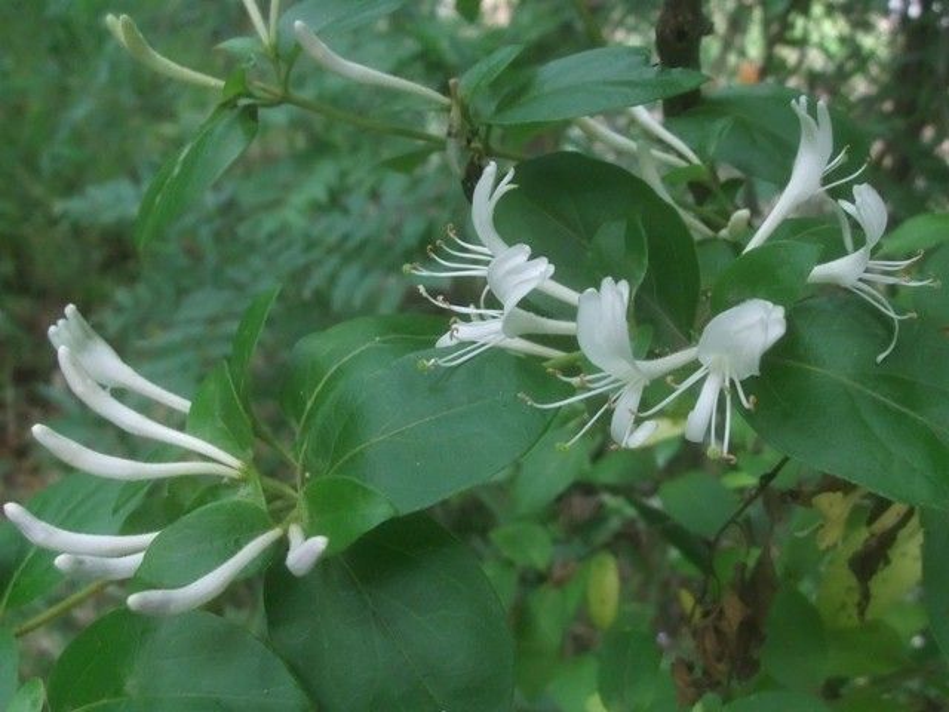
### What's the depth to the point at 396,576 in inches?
roughly 10.7in

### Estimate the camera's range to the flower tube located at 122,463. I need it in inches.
roughly 11.1in

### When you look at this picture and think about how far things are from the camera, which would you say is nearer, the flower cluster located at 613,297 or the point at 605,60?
the flower cluster located at 613,297

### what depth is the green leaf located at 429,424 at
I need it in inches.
roughly 10.6in

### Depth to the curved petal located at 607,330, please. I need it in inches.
roughly 9.9in

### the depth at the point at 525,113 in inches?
roughly 11.7in

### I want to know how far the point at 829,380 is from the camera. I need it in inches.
roughly 10.3in

